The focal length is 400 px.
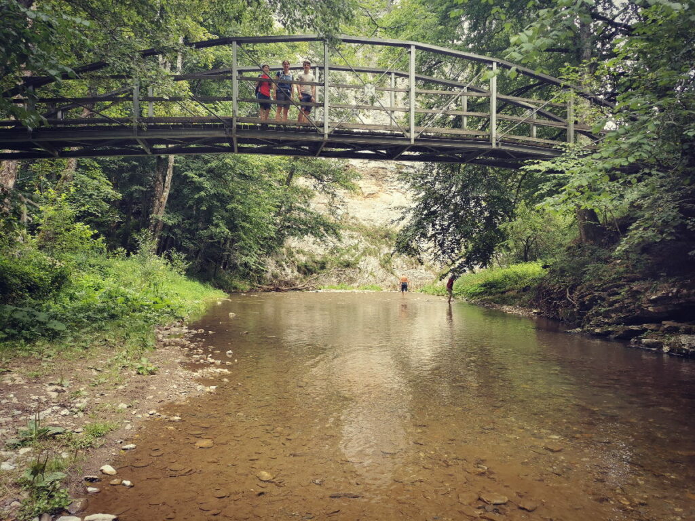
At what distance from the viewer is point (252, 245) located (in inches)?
910

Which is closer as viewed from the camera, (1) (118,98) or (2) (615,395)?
(2) (615,395)

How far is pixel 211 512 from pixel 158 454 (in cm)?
113

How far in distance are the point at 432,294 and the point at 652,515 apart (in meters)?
25.8

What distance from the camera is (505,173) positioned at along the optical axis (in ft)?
58.1

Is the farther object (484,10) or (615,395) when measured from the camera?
(484,10)

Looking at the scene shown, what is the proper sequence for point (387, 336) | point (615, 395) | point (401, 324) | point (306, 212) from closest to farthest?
point (615, 395), point (387, 336), point (401, 324), point (306, 212)

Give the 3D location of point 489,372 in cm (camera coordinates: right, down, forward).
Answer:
(251, 198, 717)

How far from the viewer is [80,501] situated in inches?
119

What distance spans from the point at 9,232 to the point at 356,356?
6746 mm

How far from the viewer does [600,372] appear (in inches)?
288

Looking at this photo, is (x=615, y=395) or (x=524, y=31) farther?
(x=615, y=395)

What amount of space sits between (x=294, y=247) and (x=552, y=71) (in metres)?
21.8

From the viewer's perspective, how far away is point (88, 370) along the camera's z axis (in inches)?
228

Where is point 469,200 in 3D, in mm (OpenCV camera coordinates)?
(4976, -2454, 16500)

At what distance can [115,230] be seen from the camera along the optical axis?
71.3 feet

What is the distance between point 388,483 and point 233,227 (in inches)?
804

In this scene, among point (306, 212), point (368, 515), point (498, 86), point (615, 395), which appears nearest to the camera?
point (368, 515)

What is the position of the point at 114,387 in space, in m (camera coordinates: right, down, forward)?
(-3.10, 1.69, 5.37)

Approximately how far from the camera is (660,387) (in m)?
6.44

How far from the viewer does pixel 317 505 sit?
10.5 ft

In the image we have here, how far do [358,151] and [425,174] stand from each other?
17.3ft

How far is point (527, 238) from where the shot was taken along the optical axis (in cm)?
2378
